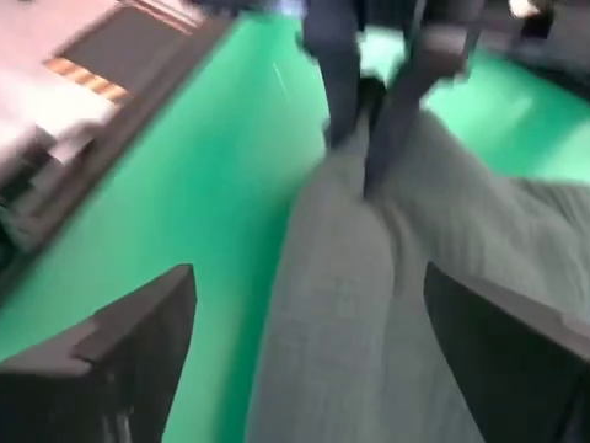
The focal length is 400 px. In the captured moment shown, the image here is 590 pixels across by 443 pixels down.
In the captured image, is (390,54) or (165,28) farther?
(390,54)

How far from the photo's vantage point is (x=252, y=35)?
1.001 ft

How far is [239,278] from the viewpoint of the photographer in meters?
0.199

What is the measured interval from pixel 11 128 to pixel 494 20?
0.234 m

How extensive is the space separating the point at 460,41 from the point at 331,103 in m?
0.059

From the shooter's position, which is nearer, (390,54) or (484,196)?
(484,196)

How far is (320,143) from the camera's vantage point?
0.883 feet

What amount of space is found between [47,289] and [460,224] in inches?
7.79

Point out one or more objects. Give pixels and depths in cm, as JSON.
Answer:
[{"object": "cloth", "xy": [352, 307], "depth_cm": 17.0}]

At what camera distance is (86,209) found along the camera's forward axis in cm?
18.9

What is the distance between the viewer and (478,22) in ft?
0.561

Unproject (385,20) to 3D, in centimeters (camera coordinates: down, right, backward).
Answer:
(-8.8, 3.9, -17.6)

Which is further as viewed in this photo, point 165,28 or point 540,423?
point 165,28

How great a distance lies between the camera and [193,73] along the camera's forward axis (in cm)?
26.1

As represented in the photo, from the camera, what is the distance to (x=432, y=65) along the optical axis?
0.166m

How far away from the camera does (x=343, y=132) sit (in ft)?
0.653

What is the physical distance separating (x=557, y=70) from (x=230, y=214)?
0.407 meters

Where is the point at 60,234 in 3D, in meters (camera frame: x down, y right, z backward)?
(0.006, -0.109, -0.178)
